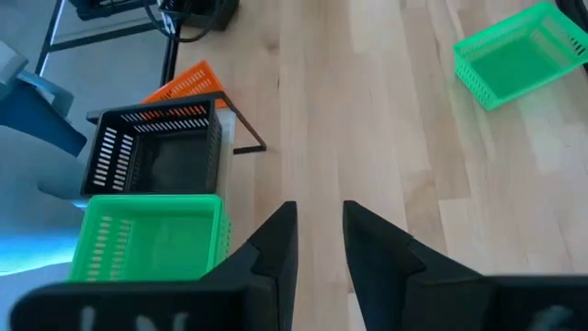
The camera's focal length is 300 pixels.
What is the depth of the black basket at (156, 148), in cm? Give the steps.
Physical size ≈ 15.9 cm
Opposite edges: (93, 146), (220, 144)
Size in the image = √((220 − 93)² + (146 − 144)²) = 127 px
Distance from the camera = focal length × physical size ÷ size in the image = 300 × 15.9 ÷ 127 = 37.6 cm
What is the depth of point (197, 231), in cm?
34.1
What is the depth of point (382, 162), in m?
0.47
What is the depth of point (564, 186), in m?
0.40
